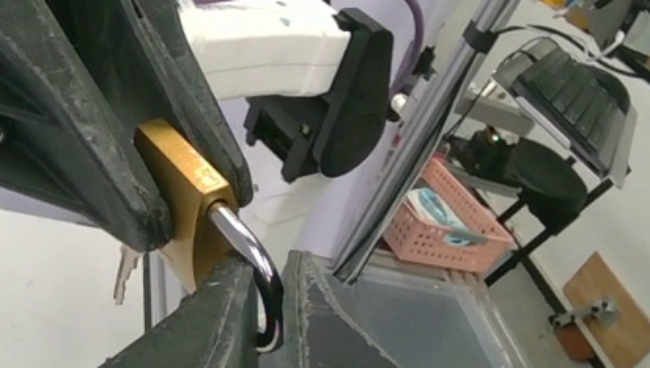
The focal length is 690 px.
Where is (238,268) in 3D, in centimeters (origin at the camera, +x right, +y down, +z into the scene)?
(-1.6, 1.6, 12.7)

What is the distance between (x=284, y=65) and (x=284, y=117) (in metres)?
0.086

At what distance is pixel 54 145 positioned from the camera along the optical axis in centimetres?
17.0

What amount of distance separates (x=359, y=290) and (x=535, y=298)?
7.445 ft

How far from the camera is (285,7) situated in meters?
0.413

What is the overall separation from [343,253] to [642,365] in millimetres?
2001

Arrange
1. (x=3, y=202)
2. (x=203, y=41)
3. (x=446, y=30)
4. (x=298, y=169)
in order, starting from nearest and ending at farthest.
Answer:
(x=203, y=41) → (x=298, y=169) → (x=3, y=202) → (x=446, y=30)

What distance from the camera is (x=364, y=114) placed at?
0.470 meters

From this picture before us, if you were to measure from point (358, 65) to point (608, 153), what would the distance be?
495 mm

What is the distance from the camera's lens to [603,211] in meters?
2.857

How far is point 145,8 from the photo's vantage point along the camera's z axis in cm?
16.4

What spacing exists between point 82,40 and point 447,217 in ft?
3.457

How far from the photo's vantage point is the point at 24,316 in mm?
706

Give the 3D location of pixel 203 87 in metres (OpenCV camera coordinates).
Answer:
(-0.029, -0.023, 0.162)

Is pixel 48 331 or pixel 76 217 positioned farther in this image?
pixel 76 217

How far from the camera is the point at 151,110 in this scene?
0.167 m

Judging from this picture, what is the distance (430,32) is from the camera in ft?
2.997

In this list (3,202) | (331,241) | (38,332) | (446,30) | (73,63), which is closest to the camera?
(73,63)

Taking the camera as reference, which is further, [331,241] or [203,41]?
[331,241]

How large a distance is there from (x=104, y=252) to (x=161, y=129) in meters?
0.721

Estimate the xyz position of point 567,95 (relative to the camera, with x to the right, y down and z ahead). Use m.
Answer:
(0.296, -0.109, 0.848)

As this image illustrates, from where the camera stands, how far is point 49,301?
29.04 inches

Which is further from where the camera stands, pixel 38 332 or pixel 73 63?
pixel 38 332
